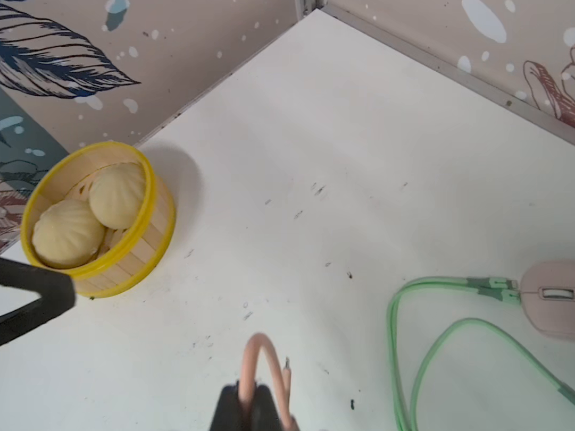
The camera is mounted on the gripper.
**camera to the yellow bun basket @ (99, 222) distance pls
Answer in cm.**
38.1 cm

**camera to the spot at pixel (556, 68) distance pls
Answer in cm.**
41.6 cm

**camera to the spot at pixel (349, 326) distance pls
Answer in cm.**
35.0 cm

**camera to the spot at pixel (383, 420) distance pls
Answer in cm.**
31.5 cm

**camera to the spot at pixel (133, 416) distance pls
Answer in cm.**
33.6 cm

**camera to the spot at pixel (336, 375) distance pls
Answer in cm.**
33.3 cm

